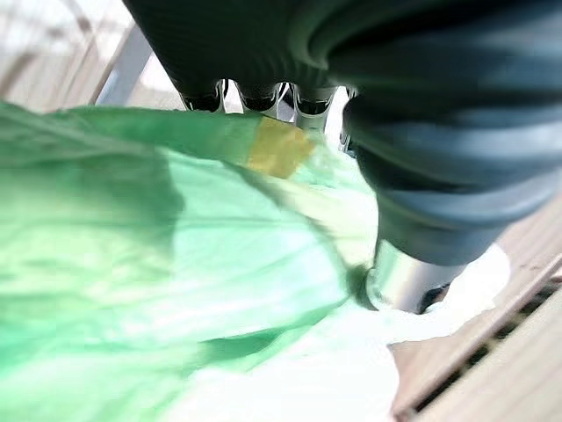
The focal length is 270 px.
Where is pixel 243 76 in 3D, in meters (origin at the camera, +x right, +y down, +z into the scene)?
(-0.014, -0.048, 0.088)

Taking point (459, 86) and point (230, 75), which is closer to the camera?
point (459, 86)

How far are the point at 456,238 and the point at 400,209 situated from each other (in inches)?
0.55

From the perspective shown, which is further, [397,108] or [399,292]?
[399,292]

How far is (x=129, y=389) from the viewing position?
0.099m

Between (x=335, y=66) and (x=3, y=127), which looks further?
(x=3, y=127)

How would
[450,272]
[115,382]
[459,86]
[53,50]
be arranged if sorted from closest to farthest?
[459,86] → [450,272] → [115,382] → [53,50]

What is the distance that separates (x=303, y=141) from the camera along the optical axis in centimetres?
11.9

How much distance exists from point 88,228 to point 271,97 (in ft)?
0.280

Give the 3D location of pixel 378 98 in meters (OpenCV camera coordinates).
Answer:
(0.018, -0.026, 0.055)

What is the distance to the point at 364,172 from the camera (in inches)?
2.66

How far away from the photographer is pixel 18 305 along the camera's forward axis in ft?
0.308

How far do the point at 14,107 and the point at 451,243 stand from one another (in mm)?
159

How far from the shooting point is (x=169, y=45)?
0.239 feet

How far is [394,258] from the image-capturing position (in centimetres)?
7.5

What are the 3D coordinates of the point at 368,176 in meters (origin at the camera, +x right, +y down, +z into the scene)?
(0.020, -0.012, 0.067)

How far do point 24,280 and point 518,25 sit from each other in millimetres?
142

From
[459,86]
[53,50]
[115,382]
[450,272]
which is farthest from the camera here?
[53,50]

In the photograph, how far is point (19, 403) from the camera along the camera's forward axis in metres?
0.089

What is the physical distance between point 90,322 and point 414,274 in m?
0.108

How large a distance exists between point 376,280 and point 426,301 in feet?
0.047

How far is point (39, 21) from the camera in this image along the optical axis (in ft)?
0.421

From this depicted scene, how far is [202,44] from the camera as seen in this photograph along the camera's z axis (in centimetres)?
7.3
